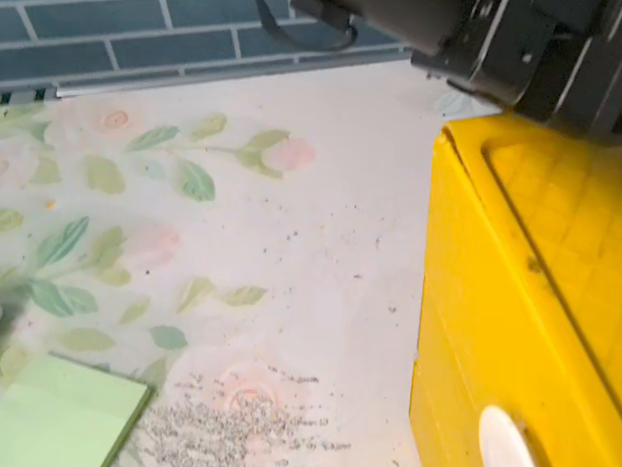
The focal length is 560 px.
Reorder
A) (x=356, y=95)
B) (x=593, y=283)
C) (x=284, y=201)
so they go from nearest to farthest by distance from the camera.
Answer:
(x=593, y=283) → (x=284, y=201) → (x=356, y=95)

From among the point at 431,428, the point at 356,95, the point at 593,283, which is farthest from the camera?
the point at 356,95

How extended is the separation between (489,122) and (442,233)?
0.04 metres

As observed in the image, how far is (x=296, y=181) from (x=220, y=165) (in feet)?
0.22

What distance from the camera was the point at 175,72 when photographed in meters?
0.64

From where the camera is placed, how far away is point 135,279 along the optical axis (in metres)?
0.43

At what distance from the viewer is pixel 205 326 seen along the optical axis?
402mm

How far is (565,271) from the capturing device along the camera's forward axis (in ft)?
0.45

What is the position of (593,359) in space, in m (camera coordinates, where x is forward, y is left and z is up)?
(0.124, -0.066, -0.027)

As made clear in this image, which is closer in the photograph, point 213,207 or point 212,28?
point 213,207

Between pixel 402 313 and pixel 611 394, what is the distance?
0.28 metres

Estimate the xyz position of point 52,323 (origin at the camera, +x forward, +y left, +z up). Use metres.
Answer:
(0.412, 0.166, -0.055)

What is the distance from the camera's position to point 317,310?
40.2cm

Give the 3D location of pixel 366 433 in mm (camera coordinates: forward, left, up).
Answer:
(348, -37, -113)

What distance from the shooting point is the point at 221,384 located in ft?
1.23

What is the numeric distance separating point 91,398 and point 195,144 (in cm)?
22.2

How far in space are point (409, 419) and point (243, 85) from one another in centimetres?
34.4

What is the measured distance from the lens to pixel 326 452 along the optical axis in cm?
34.3

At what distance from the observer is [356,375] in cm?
37.0

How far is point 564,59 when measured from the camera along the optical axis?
136 mm

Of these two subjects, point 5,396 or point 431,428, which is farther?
point 5,396

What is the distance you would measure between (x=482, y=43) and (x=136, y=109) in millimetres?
462

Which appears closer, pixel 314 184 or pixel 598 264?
pixel 598 264
